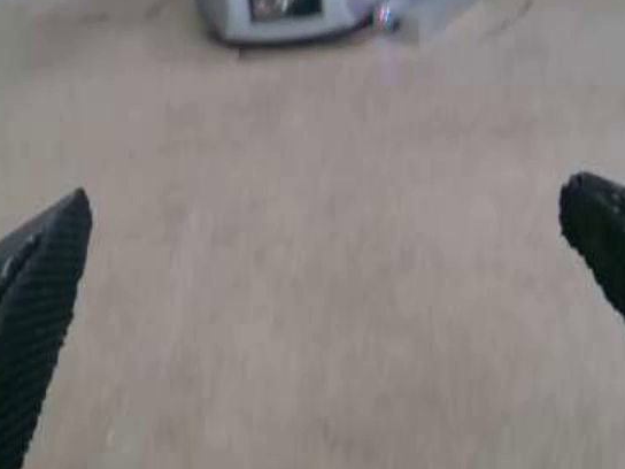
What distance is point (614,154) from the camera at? 81.1 cm
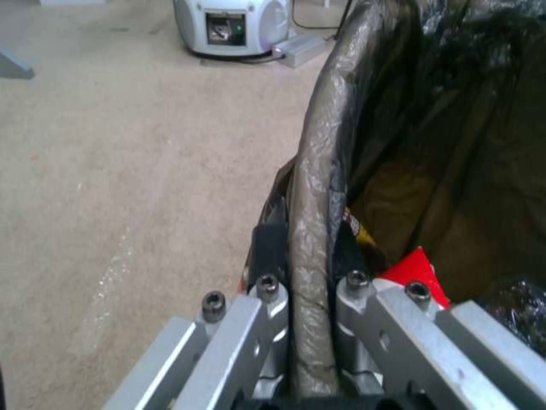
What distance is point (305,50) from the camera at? 111.4 cm
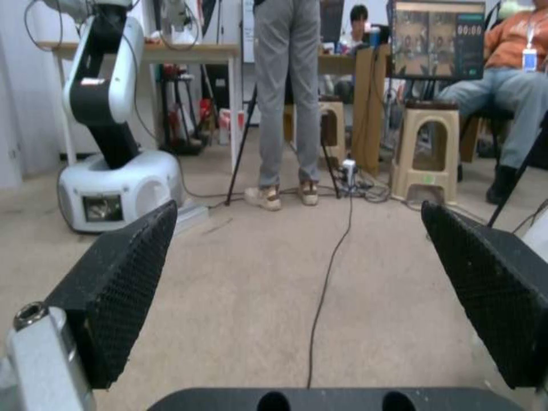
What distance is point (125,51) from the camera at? 112.8 cm
